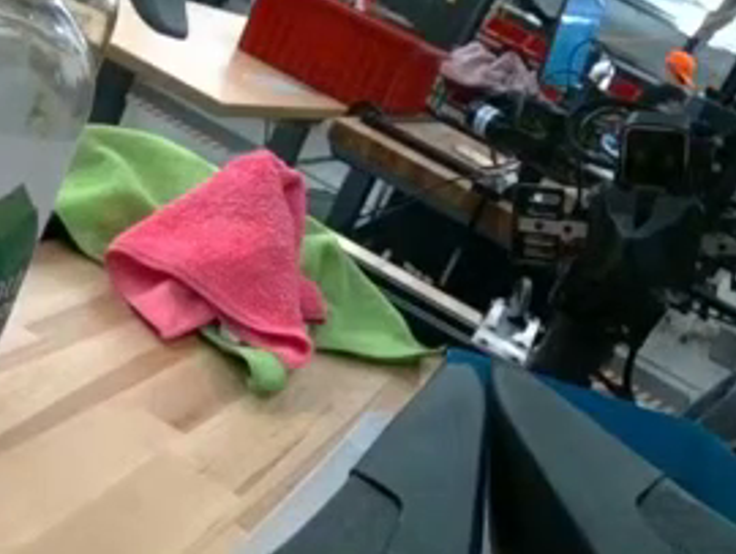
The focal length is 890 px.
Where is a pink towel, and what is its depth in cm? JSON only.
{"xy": [205, 260], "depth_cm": 60.0}
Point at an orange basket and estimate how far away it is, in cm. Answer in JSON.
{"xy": [363, 61], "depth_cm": 220.3}
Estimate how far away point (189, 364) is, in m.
0.55
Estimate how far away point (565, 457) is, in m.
0.08
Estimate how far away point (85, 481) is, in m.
0.40
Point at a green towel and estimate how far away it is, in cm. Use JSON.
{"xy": [134, 170], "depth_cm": 68.3}
